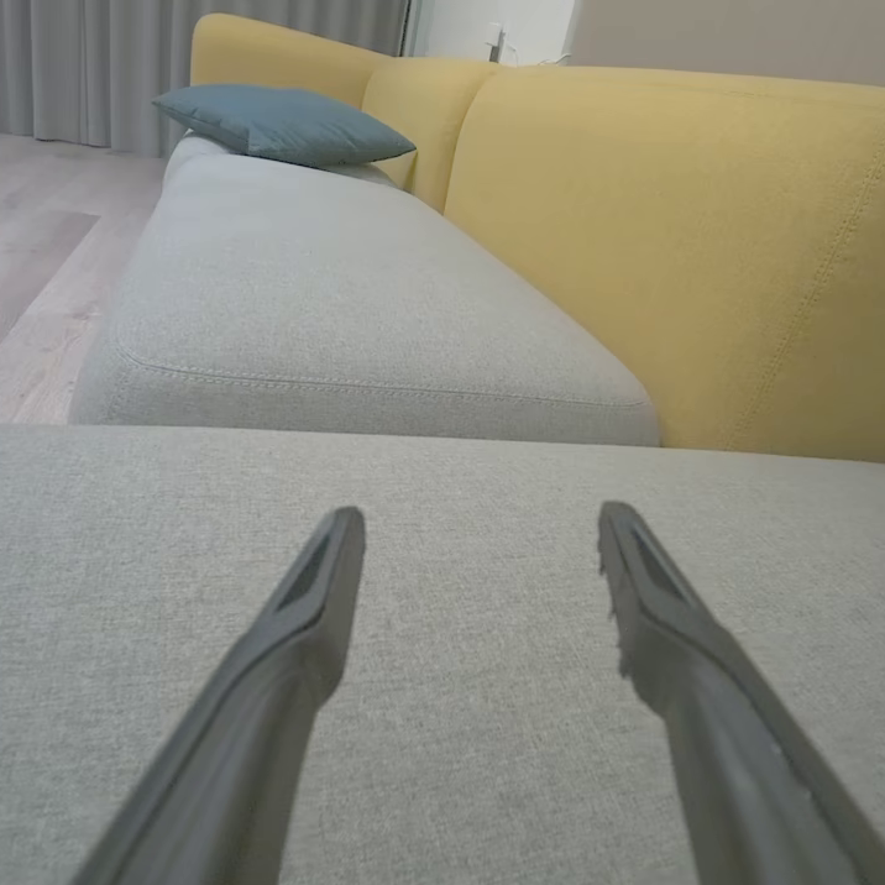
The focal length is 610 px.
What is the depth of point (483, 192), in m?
1.251
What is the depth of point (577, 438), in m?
0.597
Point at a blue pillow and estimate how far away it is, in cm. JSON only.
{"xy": [282, 125], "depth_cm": 135.5}
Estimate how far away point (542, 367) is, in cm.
60.3
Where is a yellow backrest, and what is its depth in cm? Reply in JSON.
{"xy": [770, 226], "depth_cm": 58.3}
